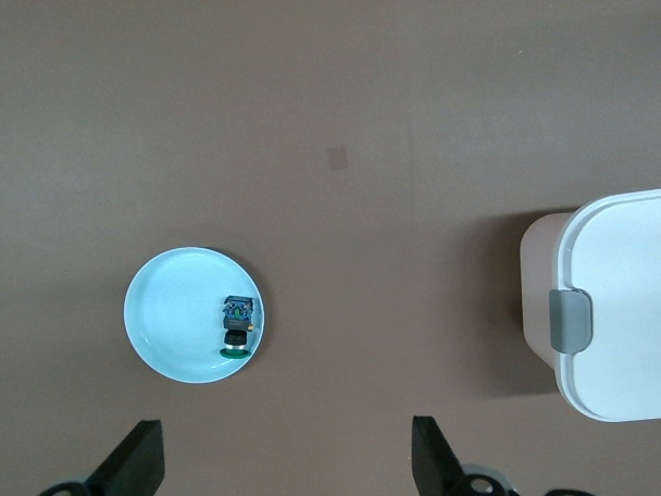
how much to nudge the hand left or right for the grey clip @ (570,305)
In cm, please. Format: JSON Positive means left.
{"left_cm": -26.1}

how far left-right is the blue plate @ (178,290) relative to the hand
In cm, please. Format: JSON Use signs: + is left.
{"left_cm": 17.4}

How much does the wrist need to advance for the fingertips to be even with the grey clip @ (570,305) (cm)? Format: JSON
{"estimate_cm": 25.1}

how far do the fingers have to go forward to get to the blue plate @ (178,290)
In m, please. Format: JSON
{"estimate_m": 0.396}

